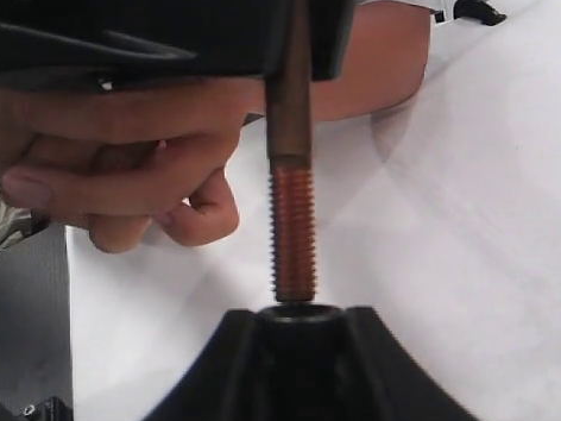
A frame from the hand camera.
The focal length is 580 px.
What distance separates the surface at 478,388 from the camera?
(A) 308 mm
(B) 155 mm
A
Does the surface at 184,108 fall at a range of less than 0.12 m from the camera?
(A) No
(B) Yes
A
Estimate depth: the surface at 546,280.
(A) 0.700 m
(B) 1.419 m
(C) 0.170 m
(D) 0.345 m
D
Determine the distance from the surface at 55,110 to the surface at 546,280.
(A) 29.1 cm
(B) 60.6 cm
A
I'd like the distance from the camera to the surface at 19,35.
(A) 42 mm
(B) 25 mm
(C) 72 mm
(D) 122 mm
D
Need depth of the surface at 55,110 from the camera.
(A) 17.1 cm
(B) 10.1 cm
A
